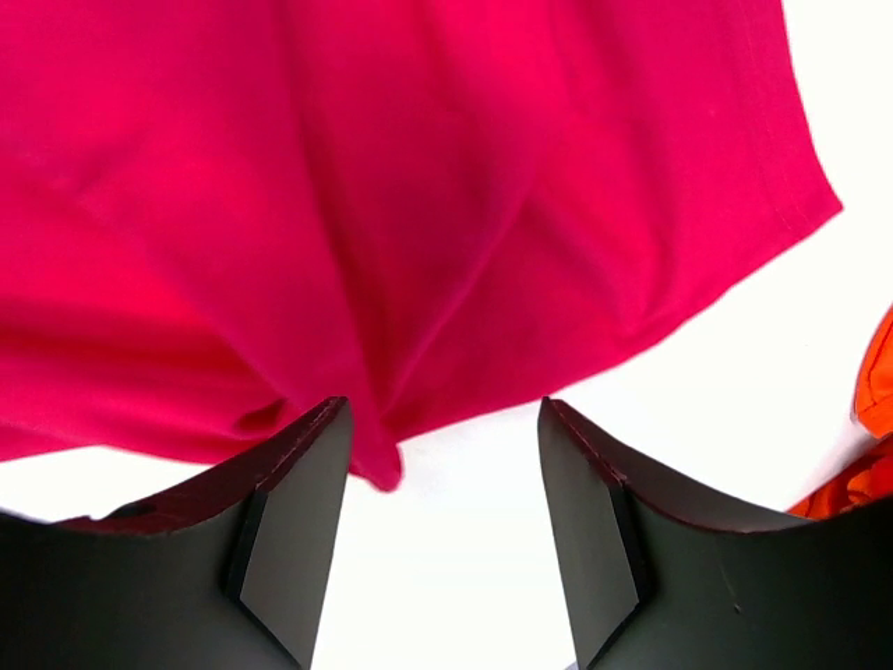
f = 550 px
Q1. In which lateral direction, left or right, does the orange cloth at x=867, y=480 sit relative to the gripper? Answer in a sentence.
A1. Measured against the claw, the orange cloth at x=867, y=480 lies right.

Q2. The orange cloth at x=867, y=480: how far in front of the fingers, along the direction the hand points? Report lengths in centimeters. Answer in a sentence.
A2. Only counting the approach direction, the orange cloth at x=867, y=480 is forward of the fingertip plane by 7.0cm.

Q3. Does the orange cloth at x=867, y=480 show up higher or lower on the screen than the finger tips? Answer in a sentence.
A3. The orange cloth at x=867, y=480 is lower in the picture.

